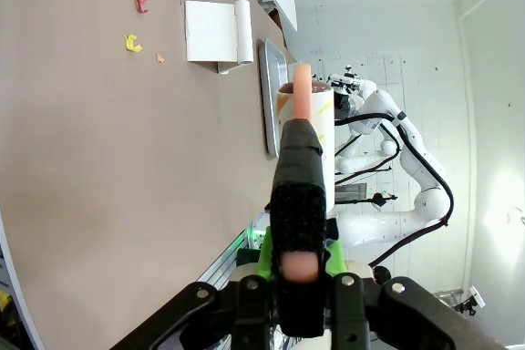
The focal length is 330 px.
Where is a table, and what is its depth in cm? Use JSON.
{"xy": [101, 186], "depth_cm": 29.8}
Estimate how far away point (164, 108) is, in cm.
42.9
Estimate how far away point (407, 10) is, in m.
3.838
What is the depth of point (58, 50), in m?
0.245
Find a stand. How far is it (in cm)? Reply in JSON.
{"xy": [215, 31], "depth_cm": 51.8}
